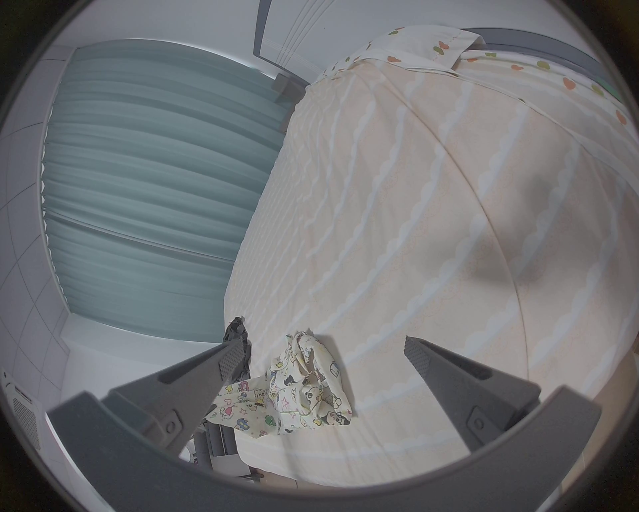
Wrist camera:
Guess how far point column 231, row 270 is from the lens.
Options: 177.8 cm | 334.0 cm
177.8 cm

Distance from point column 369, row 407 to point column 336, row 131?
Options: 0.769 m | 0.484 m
0.484 m

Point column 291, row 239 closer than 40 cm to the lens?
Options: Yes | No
No

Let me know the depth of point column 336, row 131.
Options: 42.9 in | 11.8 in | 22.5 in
11.8 in

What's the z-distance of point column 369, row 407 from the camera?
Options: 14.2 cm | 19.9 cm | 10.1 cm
19.9 cm

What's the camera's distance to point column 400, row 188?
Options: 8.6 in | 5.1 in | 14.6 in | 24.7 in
8.6 in

